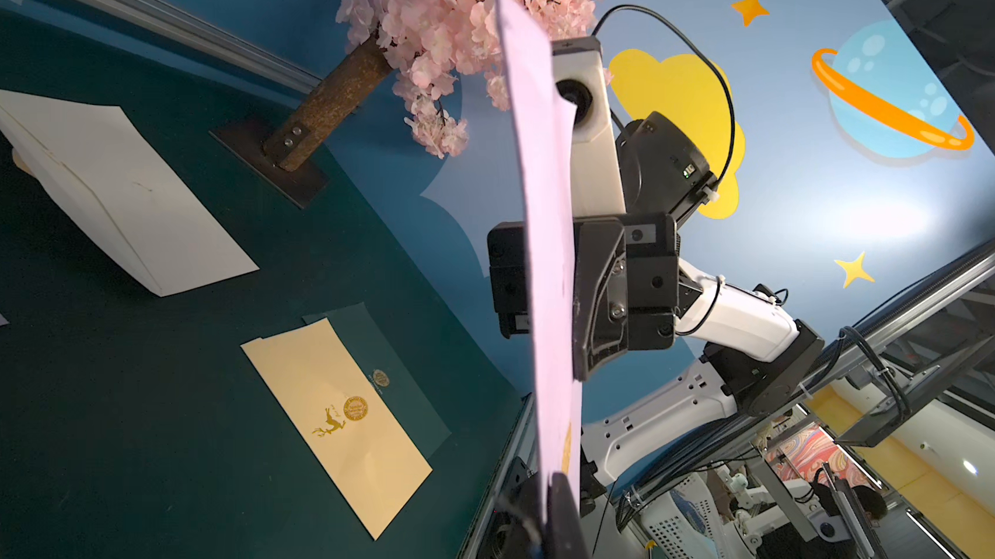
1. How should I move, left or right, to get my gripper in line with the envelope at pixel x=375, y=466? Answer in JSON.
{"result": "left"}
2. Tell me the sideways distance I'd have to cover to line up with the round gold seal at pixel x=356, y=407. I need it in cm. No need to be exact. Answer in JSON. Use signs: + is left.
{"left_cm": 21}
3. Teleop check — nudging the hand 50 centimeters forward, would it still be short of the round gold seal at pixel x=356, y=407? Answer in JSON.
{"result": false}
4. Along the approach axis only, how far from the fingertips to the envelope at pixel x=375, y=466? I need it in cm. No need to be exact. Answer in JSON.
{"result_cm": 22}
